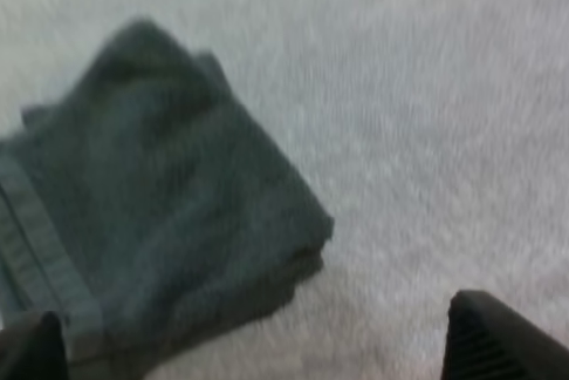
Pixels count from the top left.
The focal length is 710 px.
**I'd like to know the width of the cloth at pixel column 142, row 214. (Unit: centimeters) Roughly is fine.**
That'd be about 16 cm.

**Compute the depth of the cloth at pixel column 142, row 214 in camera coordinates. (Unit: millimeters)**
Depth: 344 mm.

